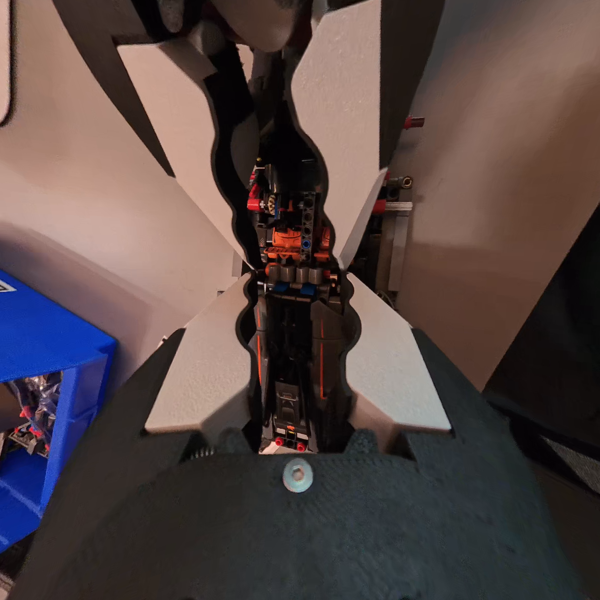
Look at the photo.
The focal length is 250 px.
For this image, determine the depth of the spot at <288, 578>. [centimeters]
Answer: 3.8
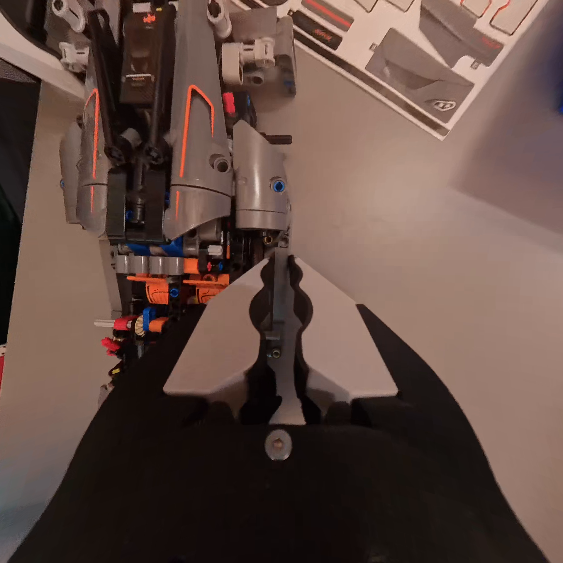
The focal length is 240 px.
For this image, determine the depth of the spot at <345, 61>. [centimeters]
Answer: 13.7
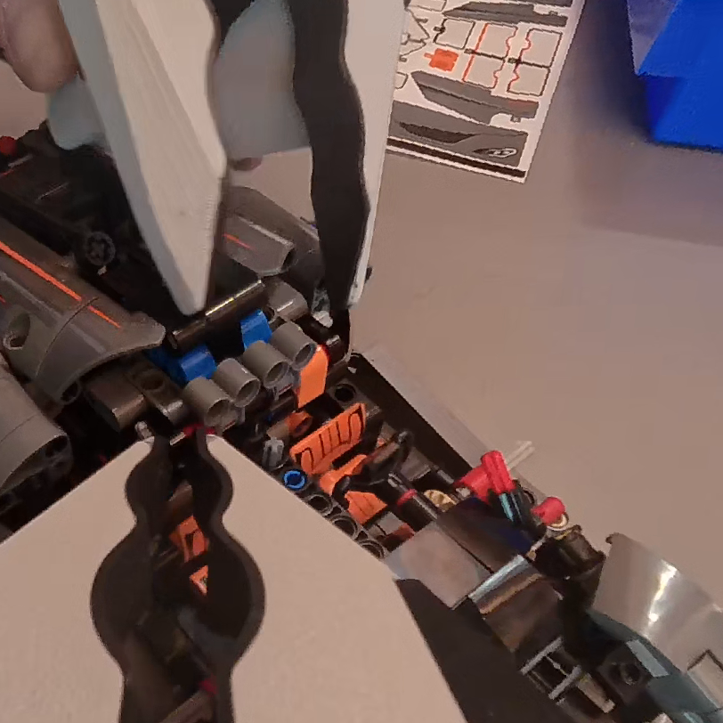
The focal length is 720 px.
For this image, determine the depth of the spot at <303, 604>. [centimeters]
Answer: 8.7
